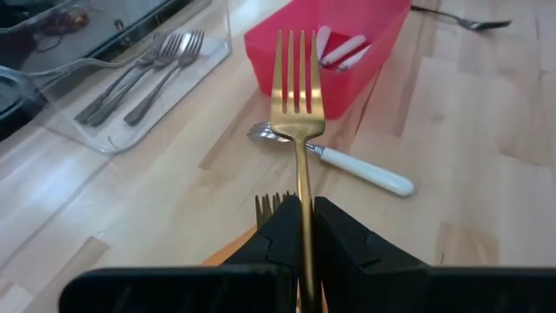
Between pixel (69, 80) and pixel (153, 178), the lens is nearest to pixel (153, 178).
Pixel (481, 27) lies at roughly 15.6 in from the camera.
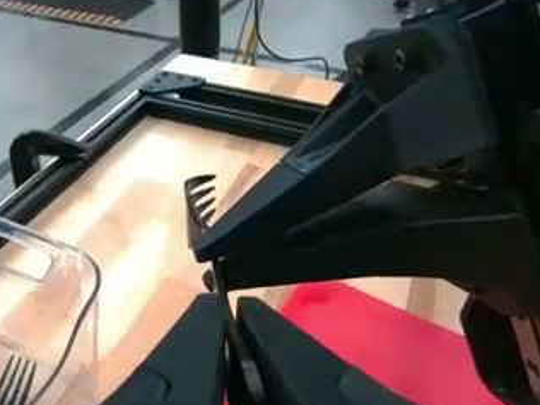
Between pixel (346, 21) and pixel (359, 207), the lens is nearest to pixel (359, 207).
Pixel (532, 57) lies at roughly 5.3 in from the camera.
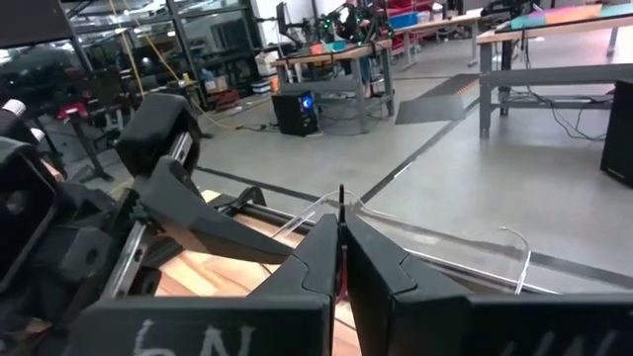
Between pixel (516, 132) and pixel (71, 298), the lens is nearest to pixel (71, 298).
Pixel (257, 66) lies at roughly 220.0 in from the camera.
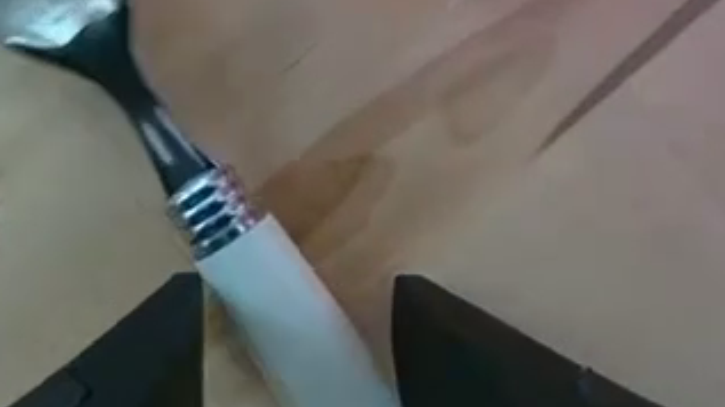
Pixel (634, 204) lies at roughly 4.5 in from the camera.
